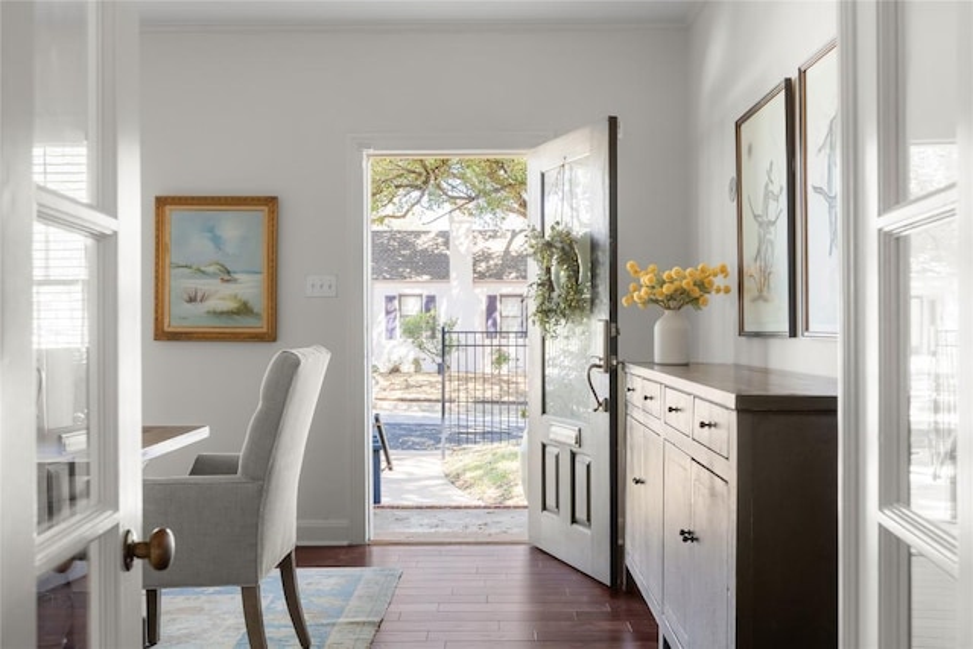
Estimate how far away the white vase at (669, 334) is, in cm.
337.7
